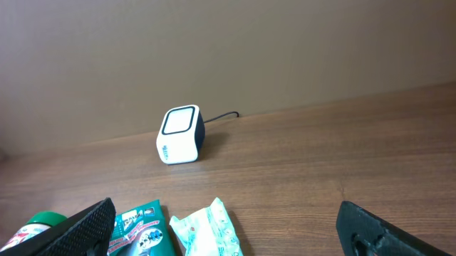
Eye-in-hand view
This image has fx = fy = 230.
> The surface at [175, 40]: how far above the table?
about 9.3 in
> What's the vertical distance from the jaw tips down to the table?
about 7.5 in
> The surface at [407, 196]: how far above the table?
about 0.0 in
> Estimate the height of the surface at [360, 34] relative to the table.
about 5.9 in
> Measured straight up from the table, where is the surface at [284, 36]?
about 7.2 in
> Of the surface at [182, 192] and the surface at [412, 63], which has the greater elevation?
the surface at [412, 63]
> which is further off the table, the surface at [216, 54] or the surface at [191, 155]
the surface at [216, 54]
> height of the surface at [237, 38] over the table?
about 8.0 in
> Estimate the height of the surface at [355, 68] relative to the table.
about 3.0 in
